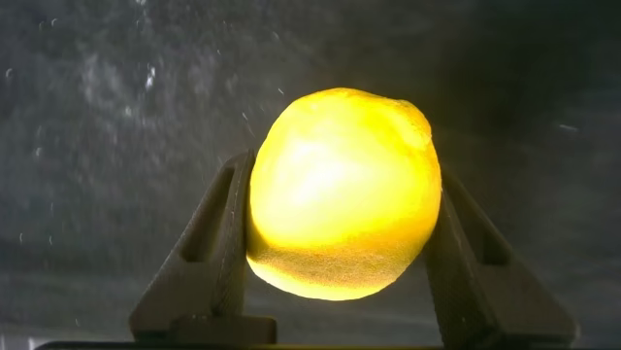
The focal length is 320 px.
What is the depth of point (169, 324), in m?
0.069
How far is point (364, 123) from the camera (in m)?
0.091
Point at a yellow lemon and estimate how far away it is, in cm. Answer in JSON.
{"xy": [343, 200], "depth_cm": 8.6}
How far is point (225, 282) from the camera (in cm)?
8.0
